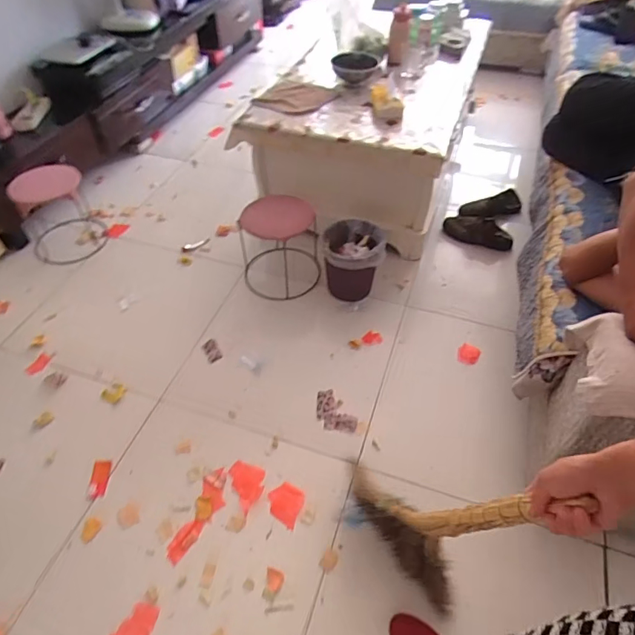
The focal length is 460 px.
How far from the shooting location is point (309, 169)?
167.6 centimetres

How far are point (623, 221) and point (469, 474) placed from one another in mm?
728

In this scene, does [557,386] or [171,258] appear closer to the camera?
[557,386]

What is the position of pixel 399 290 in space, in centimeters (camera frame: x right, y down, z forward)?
(31.4, -10.5, 178.3)

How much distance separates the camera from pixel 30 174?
1.546m

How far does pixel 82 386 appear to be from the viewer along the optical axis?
141.4 cm

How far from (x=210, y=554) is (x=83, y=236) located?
1349mm

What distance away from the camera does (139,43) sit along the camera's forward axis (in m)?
2.101

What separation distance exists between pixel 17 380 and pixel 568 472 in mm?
1533

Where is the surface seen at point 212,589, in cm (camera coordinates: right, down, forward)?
(-24.3, 62.7, 106.3)

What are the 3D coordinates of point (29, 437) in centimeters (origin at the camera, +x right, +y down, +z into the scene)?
(-82.2, 34.2, 131.2)

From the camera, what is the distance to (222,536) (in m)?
1.142

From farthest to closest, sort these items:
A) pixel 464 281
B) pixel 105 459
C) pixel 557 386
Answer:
pixel 464 281 → pixel 105 459 → pixel 557 386

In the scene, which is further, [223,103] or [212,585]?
[223,103]

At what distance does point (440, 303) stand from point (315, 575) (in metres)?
1.046

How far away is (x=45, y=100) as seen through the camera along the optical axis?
1.896 metres

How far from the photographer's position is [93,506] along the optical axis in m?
1.185

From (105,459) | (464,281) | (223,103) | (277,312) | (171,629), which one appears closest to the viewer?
(171,629)

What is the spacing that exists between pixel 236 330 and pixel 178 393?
299 mm

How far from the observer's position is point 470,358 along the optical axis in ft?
5.069

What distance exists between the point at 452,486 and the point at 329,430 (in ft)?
1.205

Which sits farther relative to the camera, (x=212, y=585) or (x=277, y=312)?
(x=277, y=312)

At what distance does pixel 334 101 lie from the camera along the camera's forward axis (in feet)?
5.548
